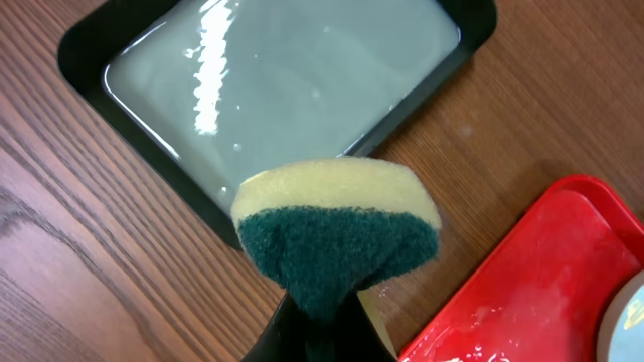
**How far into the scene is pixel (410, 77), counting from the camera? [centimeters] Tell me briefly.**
27.6 centimeters.

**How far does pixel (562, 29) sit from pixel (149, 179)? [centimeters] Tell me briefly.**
Looks like 39.2 centimeters.

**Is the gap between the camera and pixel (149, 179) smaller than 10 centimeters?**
No

